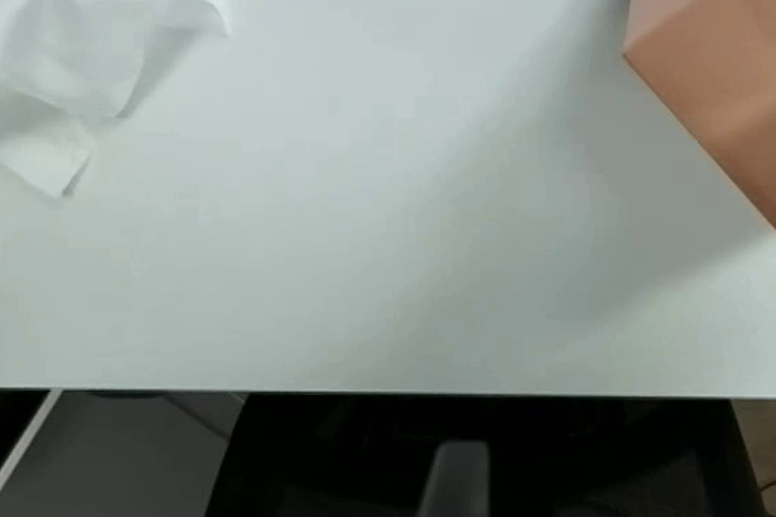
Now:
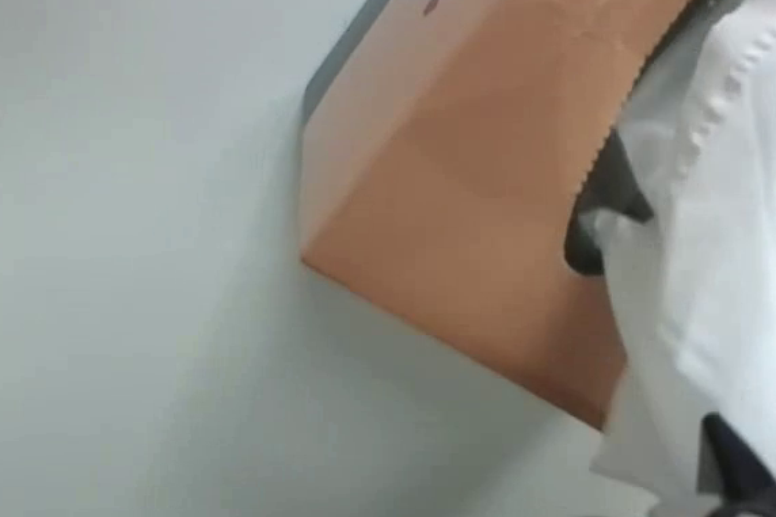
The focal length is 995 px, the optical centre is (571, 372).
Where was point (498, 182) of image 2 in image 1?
out of view
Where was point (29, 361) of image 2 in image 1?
[370, 67]
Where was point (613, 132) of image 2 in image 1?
out of view
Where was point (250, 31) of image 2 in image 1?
out of view
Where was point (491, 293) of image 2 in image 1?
[752, 118]
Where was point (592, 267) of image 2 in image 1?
out of view
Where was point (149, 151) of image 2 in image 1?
out of view
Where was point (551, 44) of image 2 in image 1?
out of view
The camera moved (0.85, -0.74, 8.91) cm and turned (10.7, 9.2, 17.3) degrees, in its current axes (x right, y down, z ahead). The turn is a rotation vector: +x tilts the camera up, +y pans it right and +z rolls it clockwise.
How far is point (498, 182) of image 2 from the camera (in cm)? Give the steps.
Match in image 1: out of view, so can't triangulate
Estimated depth ≈ 23.7 cm
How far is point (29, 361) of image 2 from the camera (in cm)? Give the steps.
Match in image 1: (370, 67)
Lens distortion: small
Without the rotation = (370, 67) rotated by (-10.7, -9.2, -17.3) degrees = (151, 347)
Shift in x = 151 − 29 = 122 px
Pixels from centre = 151 − 571 = -420 px
Depth = (focal length × move right − pixels from centre × move ahead) ÷ shift = (995 × 0.85 − (-420) × 8.91) ÷ 122 = (845.75 − (-3742.2)) ÷ 122 = 4587.95 ÷ 122 = 37.6 cm
